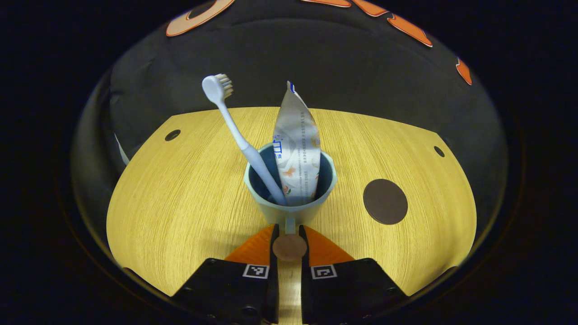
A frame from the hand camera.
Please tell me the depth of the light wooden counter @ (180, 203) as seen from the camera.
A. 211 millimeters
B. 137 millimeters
A
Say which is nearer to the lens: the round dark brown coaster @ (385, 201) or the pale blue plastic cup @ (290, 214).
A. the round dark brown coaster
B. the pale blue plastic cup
B
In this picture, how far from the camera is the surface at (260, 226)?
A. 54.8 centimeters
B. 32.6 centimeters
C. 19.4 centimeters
C
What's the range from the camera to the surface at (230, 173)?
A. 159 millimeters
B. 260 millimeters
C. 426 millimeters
B
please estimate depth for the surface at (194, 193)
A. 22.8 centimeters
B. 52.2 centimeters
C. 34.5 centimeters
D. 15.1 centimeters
A
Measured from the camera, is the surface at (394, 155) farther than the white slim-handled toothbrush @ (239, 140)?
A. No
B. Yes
B
